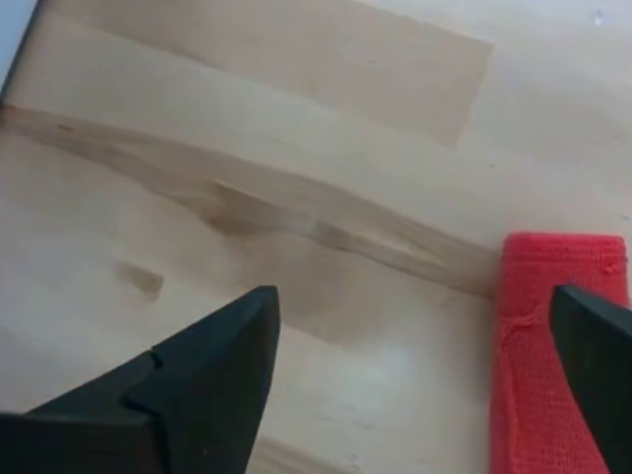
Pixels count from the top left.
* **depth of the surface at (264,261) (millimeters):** 206
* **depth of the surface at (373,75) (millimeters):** 197
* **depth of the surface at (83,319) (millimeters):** 224
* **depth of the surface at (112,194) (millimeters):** 223
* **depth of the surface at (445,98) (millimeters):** 190
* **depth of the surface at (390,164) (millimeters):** 194
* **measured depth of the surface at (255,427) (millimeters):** 95
